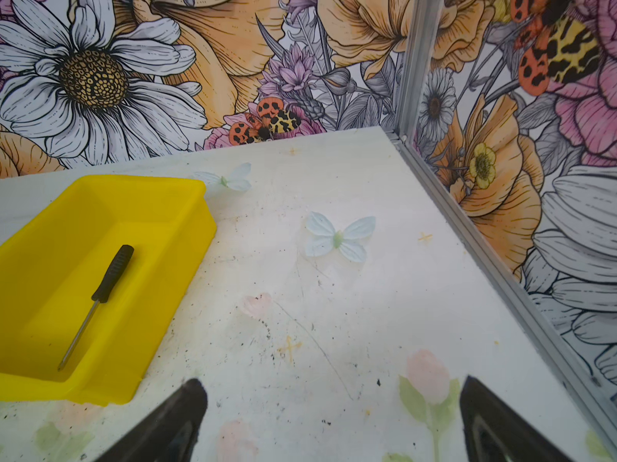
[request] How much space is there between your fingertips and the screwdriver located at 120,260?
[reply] 14.0 inches
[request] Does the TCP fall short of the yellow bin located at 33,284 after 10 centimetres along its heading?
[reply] yes
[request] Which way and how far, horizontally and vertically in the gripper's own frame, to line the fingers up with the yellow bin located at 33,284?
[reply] left 13.3 inches, down 3.3 inches
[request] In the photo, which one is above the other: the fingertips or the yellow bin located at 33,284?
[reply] the yellow bin located at 33,284
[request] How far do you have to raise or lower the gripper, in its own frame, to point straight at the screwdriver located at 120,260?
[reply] down 3.1 inches
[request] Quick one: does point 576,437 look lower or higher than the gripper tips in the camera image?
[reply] lower
